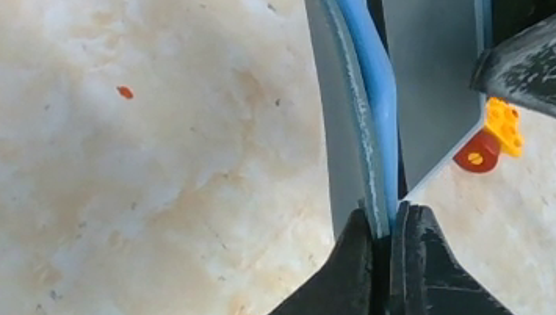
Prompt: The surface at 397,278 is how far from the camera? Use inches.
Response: 4.1 inches.

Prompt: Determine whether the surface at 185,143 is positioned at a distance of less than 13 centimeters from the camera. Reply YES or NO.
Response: NO.

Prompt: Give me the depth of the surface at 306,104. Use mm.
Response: 364 millimeters.

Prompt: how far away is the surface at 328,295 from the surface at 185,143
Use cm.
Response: 22.3 centimeters.

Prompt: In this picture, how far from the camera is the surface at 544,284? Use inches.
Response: 16.6 inches.

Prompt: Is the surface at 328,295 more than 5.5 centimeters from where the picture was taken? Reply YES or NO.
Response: YES.

